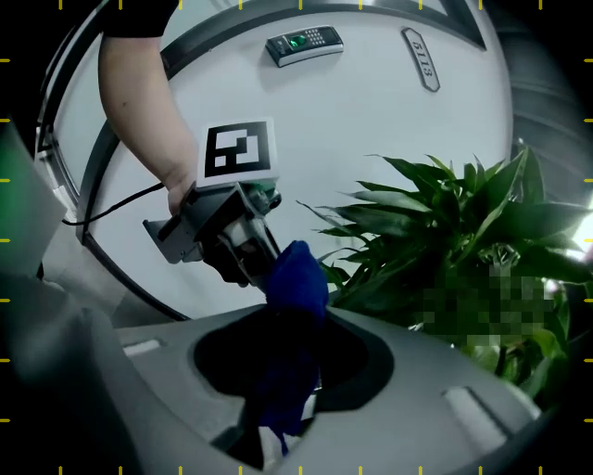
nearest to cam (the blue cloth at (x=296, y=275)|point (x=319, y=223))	the blue cloth at (x=296, y=275)
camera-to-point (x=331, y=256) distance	56.6 centimetres
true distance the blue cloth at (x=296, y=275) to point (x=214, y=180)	8.5 centimetres
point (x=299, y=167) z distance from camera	36.8 centimetres
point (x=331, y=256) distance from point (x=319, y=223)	16.7 centimetres
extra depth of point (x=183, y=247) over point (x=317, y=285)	2.2 centimetres
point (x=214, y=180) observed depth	8.6 centimetres
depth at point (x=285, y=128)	30.6 centimetres
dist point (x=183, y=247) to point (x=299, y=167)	35.1 centimetres
